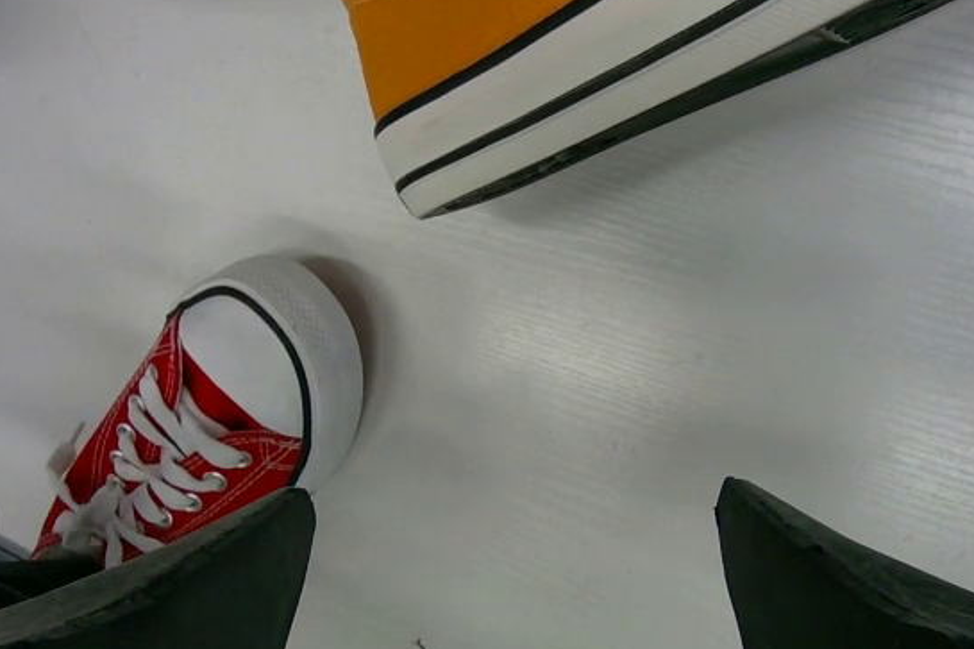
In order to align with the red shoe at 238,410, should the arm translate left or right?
Easy: left.

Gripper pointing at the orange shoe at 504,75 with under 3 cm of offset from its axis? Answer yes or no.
no

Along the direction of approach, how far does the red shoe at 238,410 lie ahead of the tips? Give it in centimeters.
The red shoe at 238,410: 9.0 cm.

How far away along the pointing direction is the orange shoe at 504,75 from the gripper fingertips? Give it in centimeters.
Around 8.5 cm to go.

